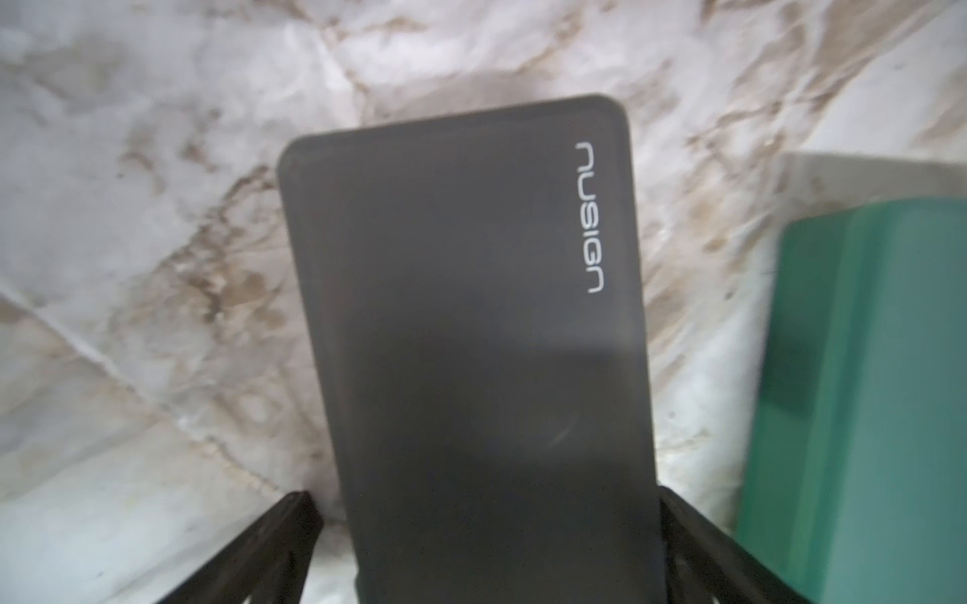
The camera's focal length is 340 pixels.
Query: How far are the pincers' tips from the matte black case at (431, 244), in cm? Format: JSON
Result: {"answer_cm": 6.9}
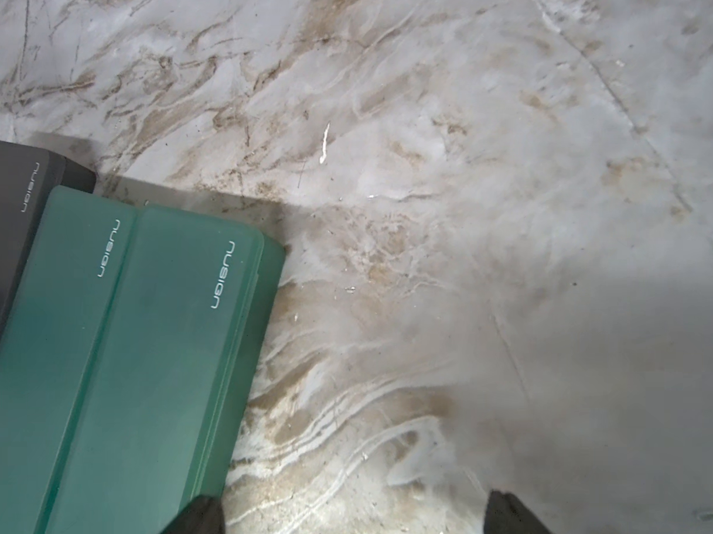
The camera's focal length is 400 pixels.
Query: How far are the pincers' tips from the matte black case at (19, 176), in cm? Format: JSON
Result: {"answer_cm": 25.8}
